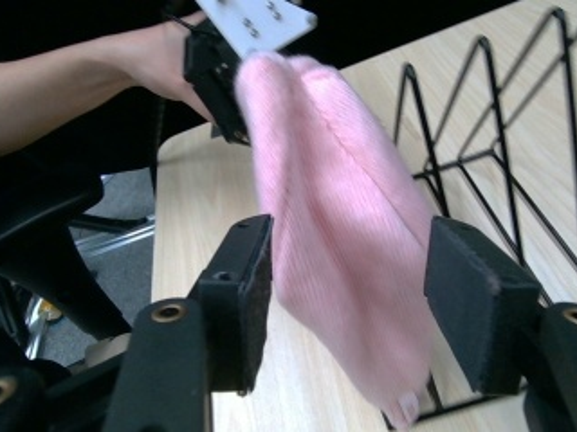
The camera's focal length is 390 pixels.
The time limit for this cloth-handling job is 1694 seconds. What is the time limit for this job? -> 1694 seconds
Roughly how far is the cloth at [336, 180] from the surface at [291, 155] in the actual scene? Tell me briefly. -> approx 2.0 cm
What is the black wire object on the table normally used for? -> A rack like that is normally used to hold items upright and apart.
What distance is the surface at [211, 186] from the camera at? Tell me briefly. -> Roughly 43.0 cm from the viewpoint.
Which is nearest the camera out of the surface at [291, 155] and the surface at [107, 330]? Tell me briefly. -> The nearer one is the surface at [291, 155].
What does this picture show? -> It shows a pink cloth held up over a wooden table beside a black wire rack, with black gripper jaws on either side of it.
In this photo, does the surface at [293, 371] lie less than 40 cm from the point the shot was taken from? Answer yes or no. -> Yes.
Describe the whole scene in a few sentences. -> A pink ribbed cloth hangs above a light wood-grain table, between the black jaws of a gripper in the foreground and another device near the top. A person's arm reaches in from the left toward that device, and a black wire rack stands on the table to the right. Dark chair parts and a grey floor can be seen at the left.
